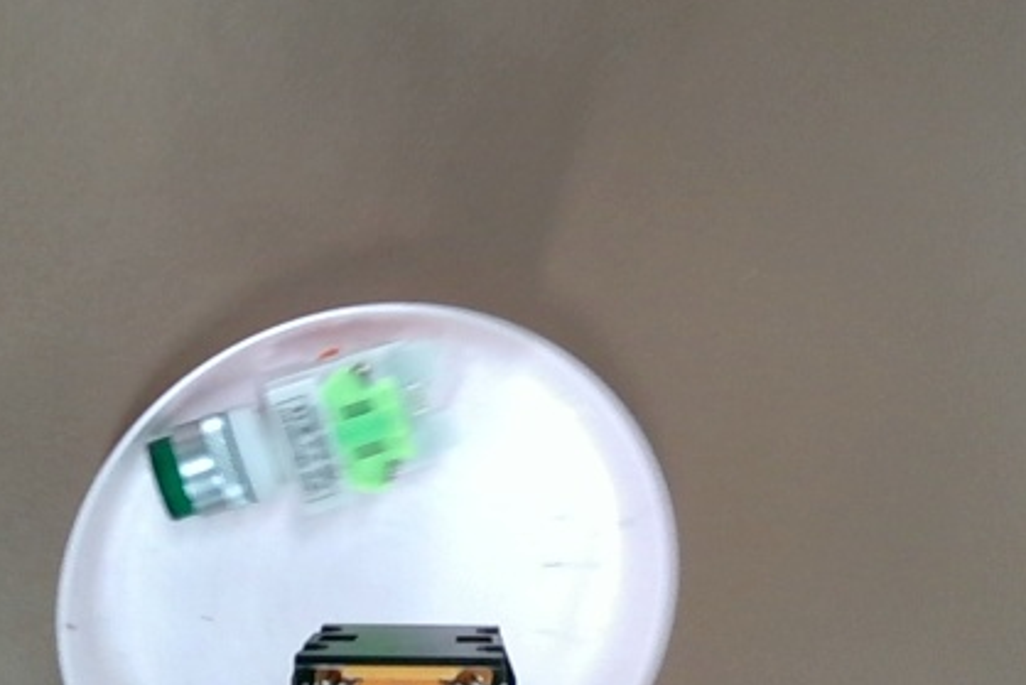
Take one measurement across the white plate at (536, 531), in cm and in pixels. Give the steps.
Physical size ≈ 18.6 cm
Edge pixels: (60, 590), (674, 523)
Apparent size = sqrt((674 - 60)^2 + (590 - 523)^2) = 618 px
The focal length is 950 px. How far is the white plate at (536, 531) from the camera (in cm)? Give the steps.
Distance = focal length * physical size / apparent size = 950 * 18.6 / 618 = 28.6 cm
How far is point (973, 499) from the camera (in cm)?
36.3
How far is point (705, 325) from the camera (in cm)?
31.4
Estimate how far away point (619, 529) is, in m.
0.314
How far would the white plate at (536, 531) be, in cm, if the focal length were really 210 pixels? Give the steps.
Distance = focal length * physical size / apparent size = 210 * 18.6 / 618 = 6.3 cm
